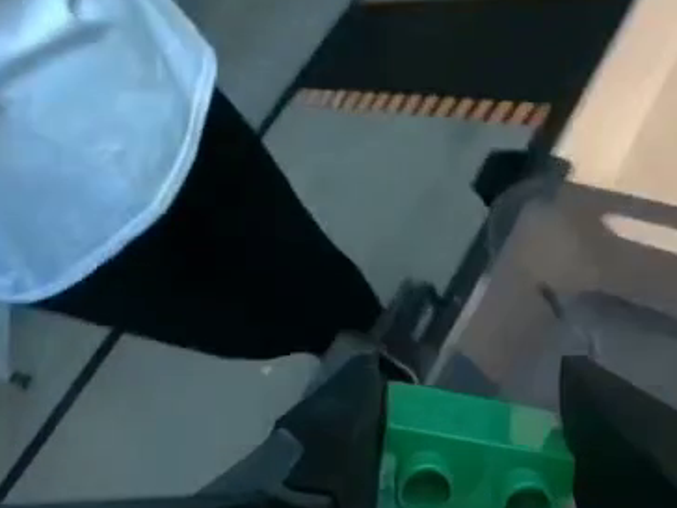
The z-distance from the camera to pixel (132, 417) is 163.8 cm.
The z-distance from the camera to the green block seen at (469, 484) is 8.5 cm.
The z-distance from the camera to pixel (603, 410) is 7.9 cm.
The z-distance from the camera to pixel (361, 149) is 174.2 cm.
